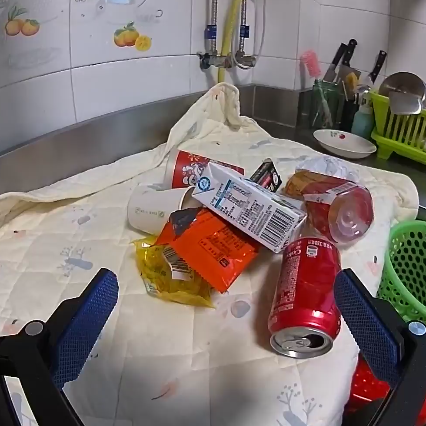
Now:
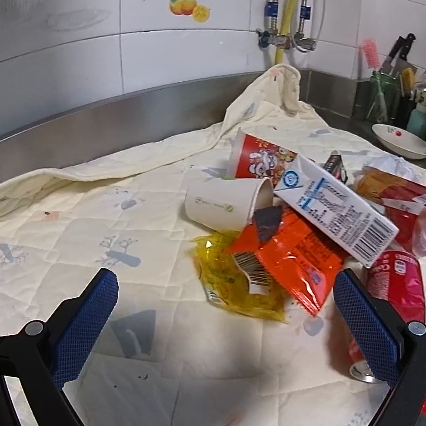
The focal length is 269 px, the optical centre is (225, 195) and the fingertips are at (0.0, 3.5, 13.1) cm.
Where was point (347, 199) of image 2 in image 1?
[251, 195]
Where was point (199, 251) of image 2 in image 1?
[138, 253]
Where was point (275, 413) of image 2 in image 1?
[206, 385]
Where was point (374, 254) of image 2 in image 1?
[280, 239]
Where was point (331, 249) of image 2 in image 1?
[244, 240]
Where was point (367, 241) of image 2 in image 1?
[272, 229]
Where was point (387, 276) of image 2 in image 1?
[297, 259]
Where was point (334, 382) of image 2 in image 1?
[261, 358]
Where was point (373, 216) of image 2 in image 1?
[274, 207]
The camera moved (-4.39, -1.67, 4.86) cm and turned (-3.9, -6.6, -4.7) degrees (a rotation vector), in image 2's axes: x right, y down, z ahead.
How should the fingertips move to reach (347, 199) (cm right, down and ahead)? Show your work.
Same point in image 1: (251, 195)
Lens distortion: too large to triangulate
Estimated depth ≈ 20.0 cm
Right of the camera ≈ 9.8 cm
Down from the camera ≈ 0.3 cm
From the fingertips = (right, down, depth) - fingertips = (9.8, 0.3, 20.0) - (0.0, 3.5, 13.1) = (9.8, -3.2, 6.9) cm
Between the fingers? no
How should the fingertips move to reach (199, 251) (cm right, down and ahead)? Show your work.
Same point in image 1: (138, 253)
Lens distortion: too large to triangulate
Estimated depth ≈ 25.8 cm
Right of the camera ≈ -2.6 cm
Down from the camera ≈ 5.5 cm
From the fingertips = (right, down, depth) - fingertips = (-2.6, 5.5, 25.8) - (0.0, 3.5, 13.1) = (-2.6, 2.0, 12.7) cm
Between the fingers? no
